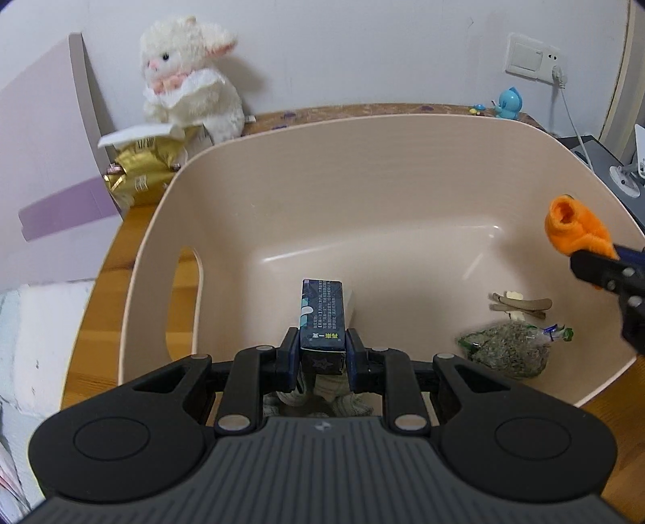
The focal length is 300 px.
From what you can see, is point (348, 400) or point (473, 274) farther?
point (473, 274)

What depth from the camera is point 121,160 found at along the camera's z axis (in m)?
0.33

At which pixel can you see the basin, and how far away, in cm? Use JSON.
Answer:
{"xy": [403, 193], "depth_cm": 24.8}

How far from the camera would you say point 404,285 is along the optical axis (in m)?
0.24

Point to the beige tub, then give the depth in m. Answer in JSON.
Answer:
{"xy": [363, 161], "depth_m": 0.221}

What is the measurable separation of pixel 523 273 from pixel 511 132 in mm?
128

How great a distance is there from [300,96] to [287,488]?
0.55m

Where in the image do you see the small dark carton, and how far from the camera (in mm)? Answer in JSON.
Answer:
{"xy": [323, 312], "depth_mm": 152}

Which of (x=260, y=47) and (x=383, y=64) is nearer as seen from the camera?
(x=260, y=47)

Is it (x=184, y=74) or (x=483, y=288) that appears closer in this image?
(x=483, y=288)

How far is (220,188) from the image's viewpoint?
208mm

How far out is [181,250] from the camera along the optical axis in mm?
169

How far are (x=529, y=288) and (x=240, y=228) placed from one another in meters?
0.26

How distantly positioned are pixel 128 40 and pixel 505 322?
66.3cm

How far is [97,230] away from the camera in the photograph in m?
0.51

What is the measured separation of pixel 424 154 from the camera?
222 millimetres

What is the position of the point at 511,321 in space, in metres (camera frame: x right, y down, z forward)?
(0.154, 0.049, 0.210)

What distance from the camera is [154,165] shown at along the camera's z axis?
32.5 centimetres

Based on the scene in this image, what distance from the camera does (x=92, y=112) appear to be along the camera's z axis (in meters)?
0.38

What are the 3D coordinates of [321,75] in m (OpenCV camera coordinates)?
(-0.004, -0.320, 0.449)
